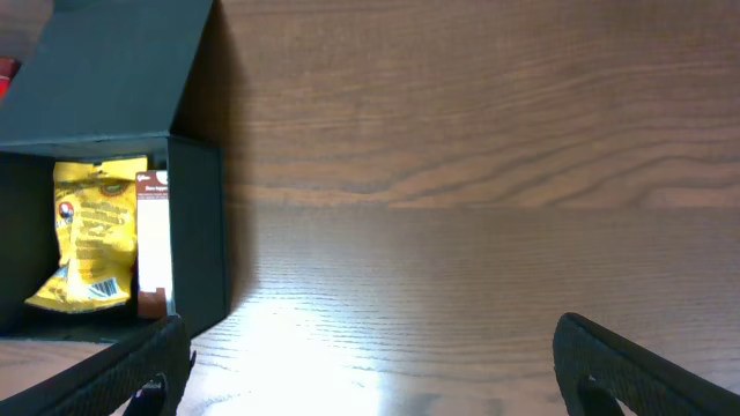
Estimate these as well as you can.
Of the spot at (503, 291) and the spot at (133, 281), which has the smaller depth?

The spot at (503, 291), it seems.

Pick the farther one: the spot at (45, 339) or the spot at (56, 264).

The spot at (56, 264) is further away.

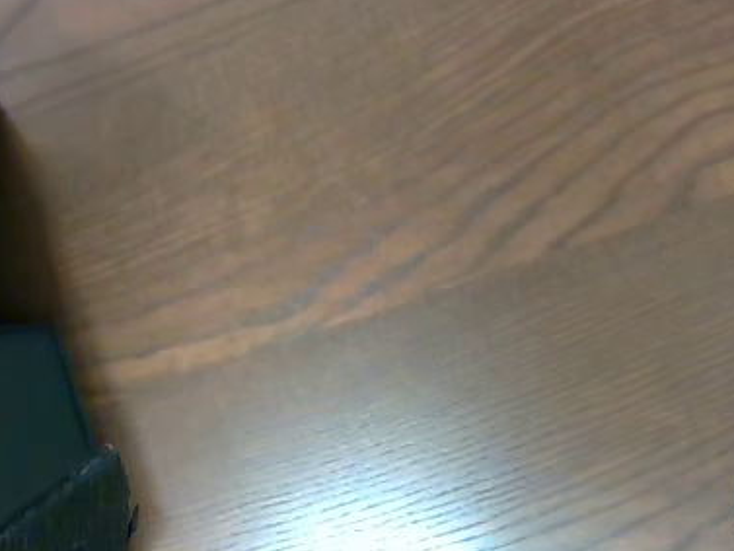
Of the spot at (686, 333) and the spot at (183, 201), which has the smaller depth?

The spot at (686, 333), it seems.

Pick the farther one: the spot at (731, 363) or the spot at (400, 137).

The spot at (400, 137) is further away.

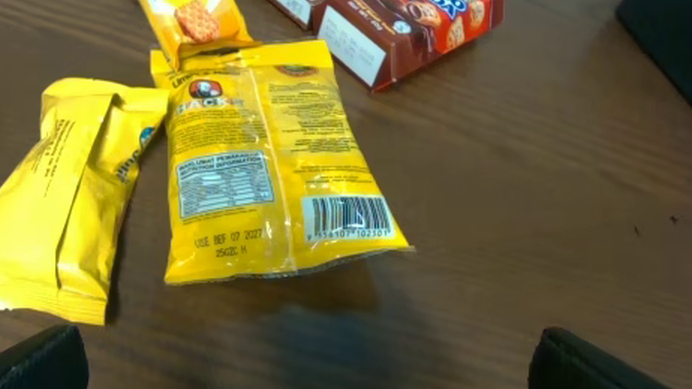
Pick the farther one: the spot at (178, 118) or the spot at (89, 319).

The spot at (178, 118) is further away.

